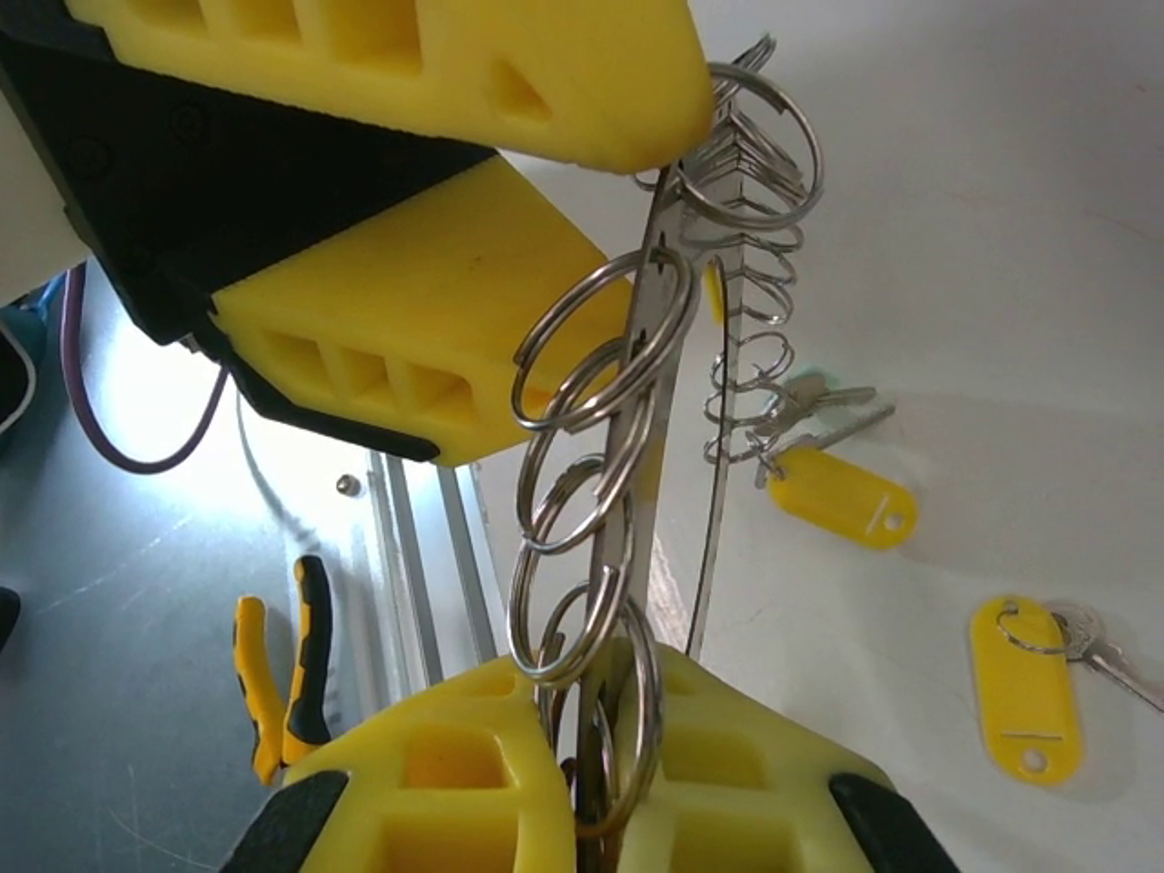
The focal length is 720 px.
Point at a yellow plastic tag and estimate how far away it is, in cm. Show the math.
Position in the image: (1028, 717)
Endpoints: (1004, 596), (1042, 783)
Size in pixels = sqrt((1042 - 1004)**2 + (783 - 596)**2) = 191 px
Actual size ~ 4.9 cm
Depth = focal length * actual size / size in pixels = 720 * 4.9 / 191 = 18.5 cm
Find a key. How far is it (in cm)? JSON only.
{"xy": [1084, 641], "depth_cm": 19.1}
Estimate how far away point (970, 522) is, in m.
0.214
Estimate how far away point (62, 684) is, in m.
0.460
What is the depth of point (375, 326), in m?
0.098
